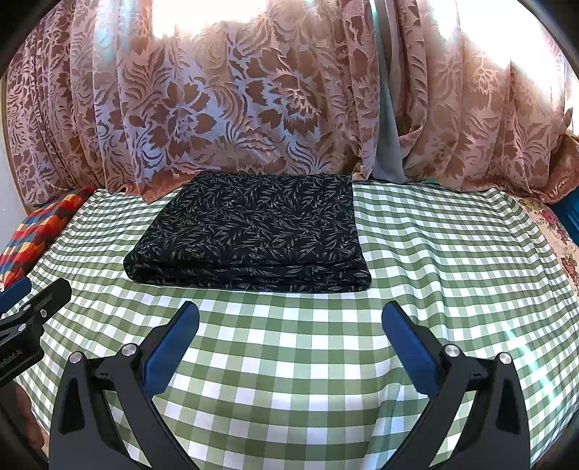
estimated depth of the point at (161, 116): 38.8 cm
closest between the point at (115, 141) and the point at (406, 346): the point at (406, 346)
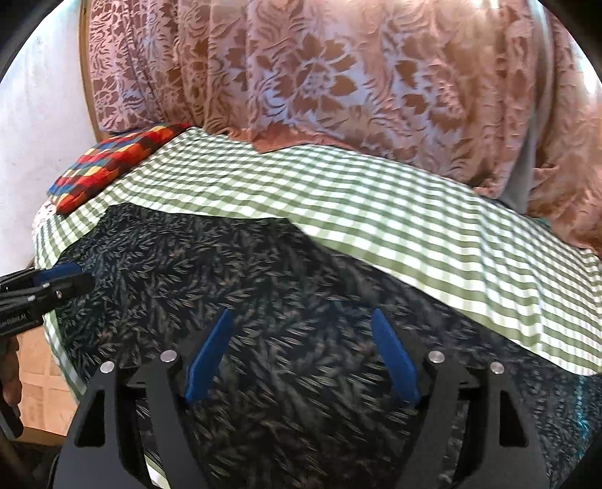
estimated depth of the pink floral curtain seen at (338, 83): 35.7 cm
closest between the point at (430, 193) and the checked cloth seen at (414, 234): the checked cloth seen at (414, 234)
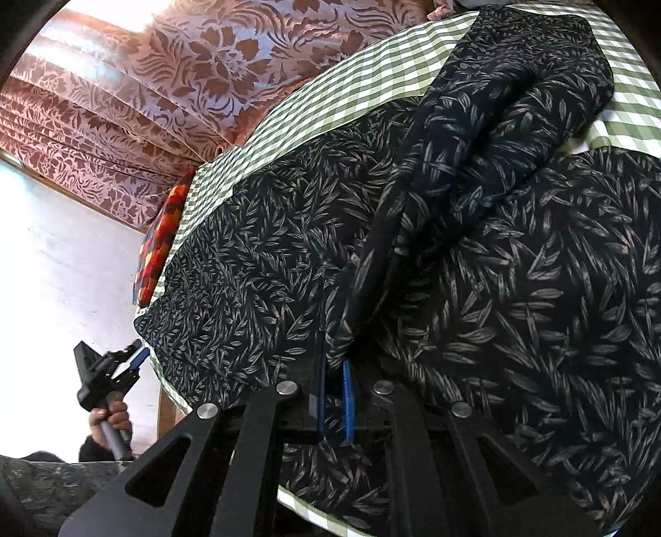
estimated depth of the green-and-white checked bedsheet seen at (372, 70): 25.0 cm
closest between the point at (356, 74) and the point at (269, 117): the point at (356, 74)
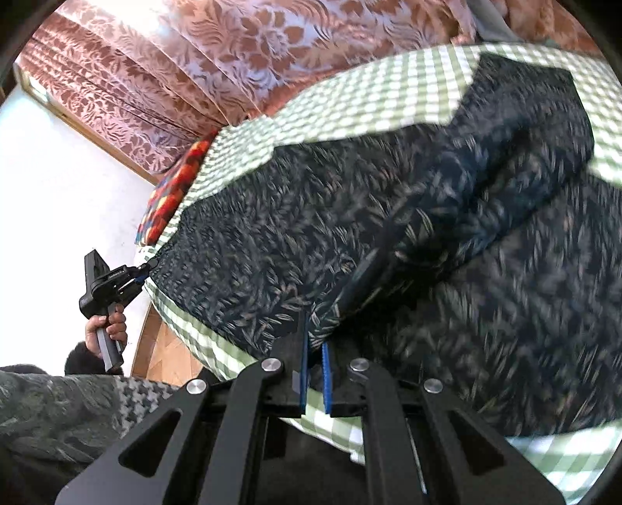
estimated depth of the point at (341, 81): 37.1 cm
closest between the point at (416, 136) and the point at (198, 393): the point at (198, 393)
